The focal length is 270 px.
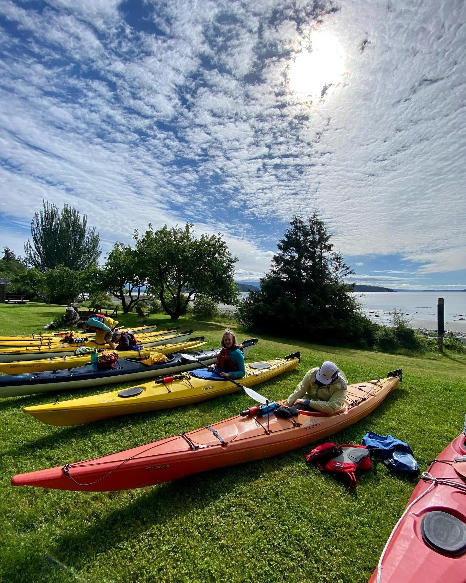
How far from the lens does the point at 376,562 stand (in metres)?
2.60

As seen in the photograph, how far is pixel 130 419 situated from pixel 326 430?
359 cm

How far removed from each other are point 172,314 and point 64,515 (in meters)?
16.9

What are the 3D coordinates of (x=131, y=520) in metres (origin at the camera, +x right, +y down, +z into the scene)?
(-1.14, 2.55, 2.98)

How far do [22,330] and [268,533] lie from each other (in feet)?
49.0

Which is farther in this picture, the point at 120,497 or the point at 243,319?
the point at 243,319

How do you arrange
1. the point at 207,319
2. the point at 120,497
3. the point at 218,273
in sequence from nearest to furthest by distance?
the point at 120,497
the point at 218,273
the point at 207,319

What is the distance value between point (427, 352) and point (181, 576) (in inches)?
738

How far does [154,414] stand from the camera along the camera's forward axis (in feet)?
17.4

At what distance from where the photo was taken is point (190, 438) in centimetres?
363

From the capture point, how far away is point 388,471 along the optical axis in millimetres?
3824

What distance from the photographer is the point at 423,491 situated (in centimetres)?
299

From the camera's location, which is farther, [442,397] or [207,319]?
[207,319]

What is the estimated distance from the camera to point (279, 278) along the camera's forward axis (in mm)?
19891

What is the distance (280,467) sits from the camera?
385 centimetres

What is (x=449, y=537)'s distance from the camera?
2342 millimetres

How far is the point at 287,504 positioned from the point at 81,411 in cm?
353

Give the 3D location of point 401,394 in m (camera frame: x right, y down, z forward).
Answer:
(4.11, 2.51, 6.53)

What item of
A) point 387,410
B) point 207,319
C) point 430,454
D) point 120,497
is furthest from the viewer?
point 207,319

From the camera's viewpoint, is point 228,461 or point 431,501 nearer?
point 431,501

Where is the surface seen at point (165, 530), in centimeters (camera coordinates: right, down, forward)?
(-72, 255, 286)

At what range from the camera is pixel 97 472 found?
114 inches

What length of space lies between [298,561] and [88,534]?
2.15m
